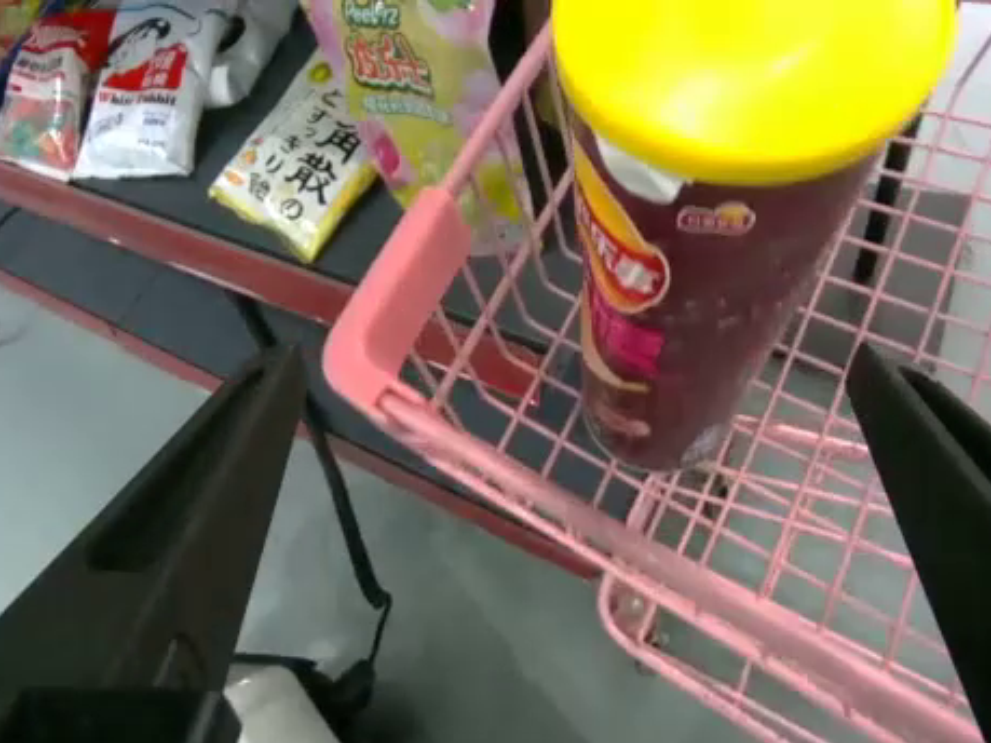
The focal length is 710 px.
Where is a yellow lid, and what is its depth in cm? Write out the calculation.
Position in the image: (745, 89)
Edges: (566, 92), (927, 92)
Span in the image = 927 − 566 = 361 px
Physical span ≈ 5.8 cm
Distance from the camera = focal length × physical span / span in the image = 710 × 5.8 / 361 = 11.4 cm
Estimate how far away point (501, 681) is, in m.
0.937
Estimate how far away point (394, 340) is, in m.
0.233
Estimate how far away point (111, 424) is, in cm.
118.4
